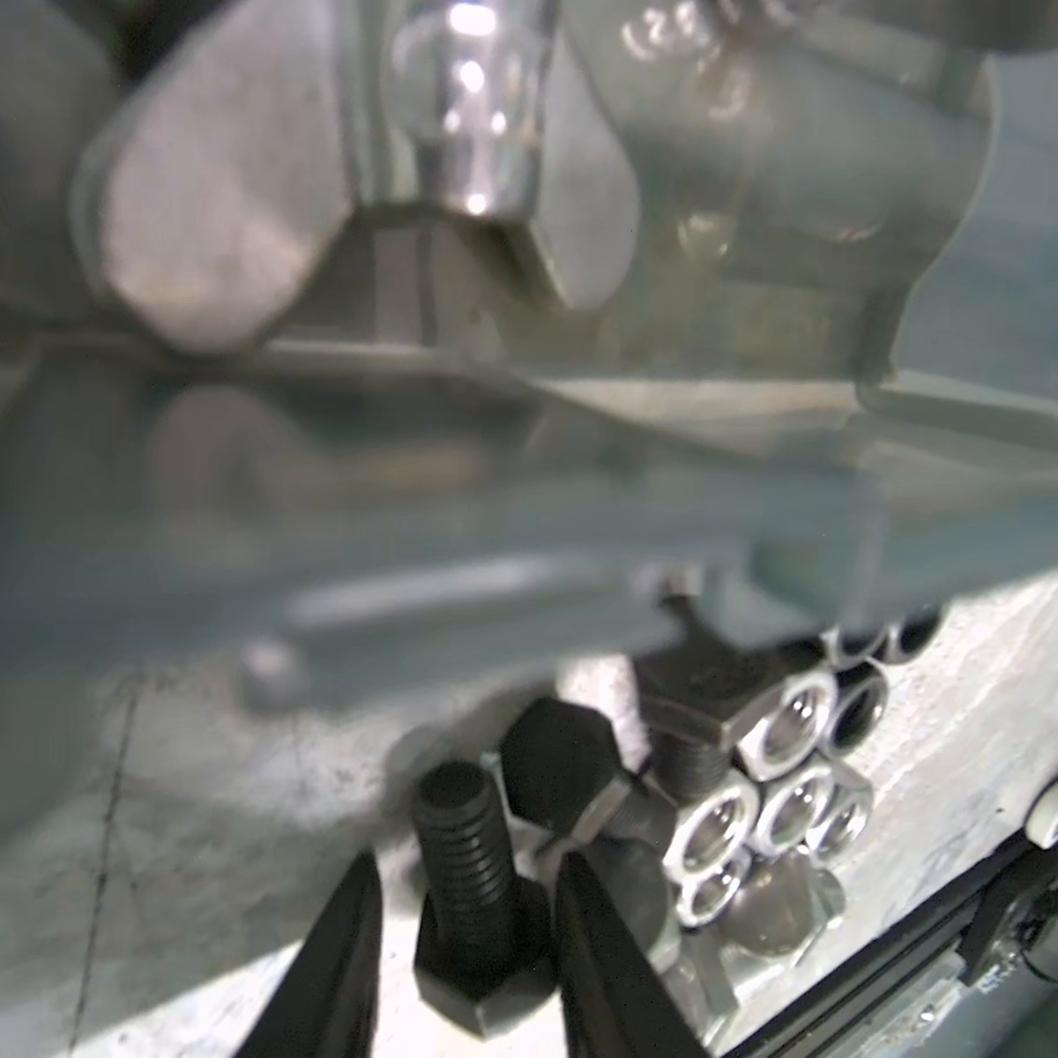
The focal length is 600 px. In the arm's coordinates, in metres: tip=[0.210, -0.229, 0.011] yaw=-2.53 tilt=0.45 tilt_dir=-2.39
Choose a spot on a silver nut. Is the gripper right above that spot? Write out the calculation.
Silver nut: at (793, 802)
Going straight down, the gripper lands at: (462, 888)
Gap right in the picture ≈ 0.081 m
Gap up in the picture ≈ -0.017 m (measured parallel to the ground, though from here the point appears above the landing spot)
Picture right, in the arm's axes = (cos(yaw), sin(yaw)) = (cos(-2.53), sin(-2.53)) = (-0.819, -0.574)
Picture up, in the arm's axes = (-sin(yaw), cos(yaw)) = (0.574, -0.819)
Move = gap right × picture right + gap up × picture up = 0.081 × (-0.819, -0.574) + (-0.017) × (0.574, -0.819) = (-0.076, -0.033) m
New position = tip + move = (0.210, -0.229) + (-0.076, -0.033) = (0.134, -0.262) m
Length of the move = √((-0.076)² + (-0.033)²) = 0.083 m
Lined up (within 0.02 m)? 0.083 ≥ 0.02, so no
